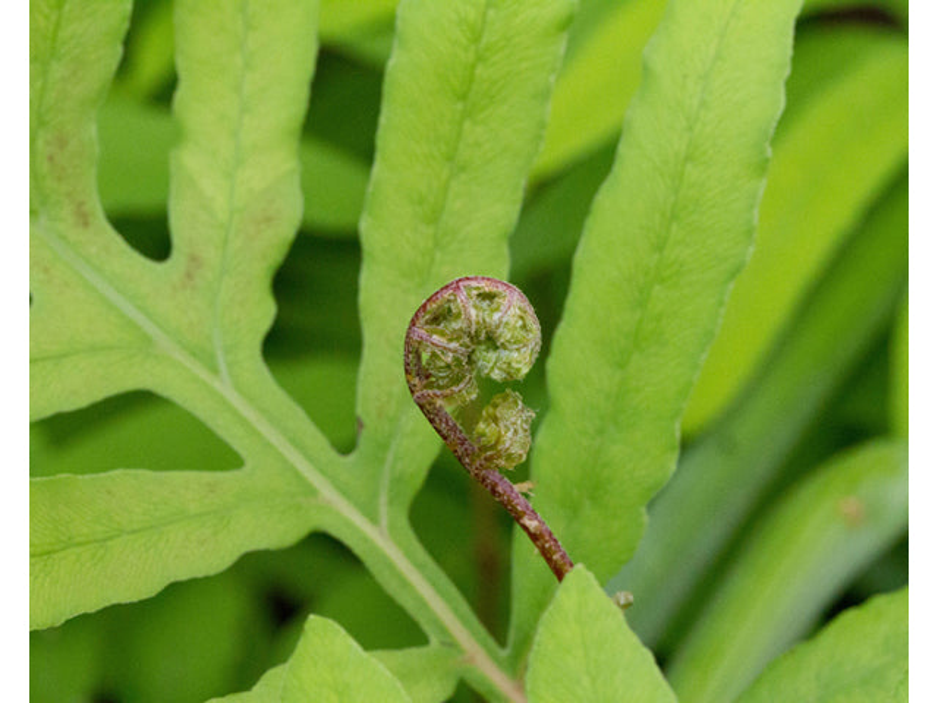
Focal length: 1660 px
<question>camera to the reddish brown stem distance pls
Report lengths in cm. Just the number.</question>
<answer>21.7</answer>
